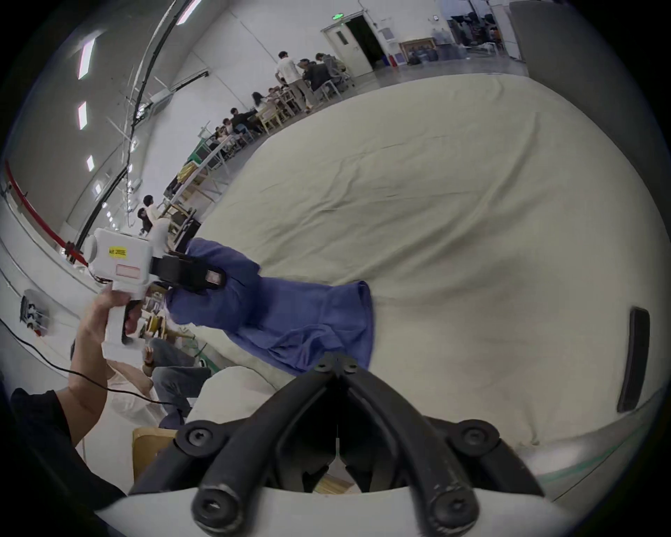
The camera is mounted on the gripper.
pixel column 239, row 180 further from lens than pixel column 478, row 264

Yes.

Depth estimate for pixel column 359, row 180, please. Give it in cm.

44.2 centimetres.

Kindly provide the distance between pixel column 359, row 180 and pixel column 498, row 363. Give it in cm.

44.6 centimetres.

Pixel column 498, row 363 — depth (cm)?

15.9 centimetres.

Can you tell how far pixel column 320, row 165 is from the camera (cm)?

58.7 centimetres.

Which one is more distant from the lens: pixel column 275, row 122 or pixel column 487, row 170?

Pixel column 275, row 122.

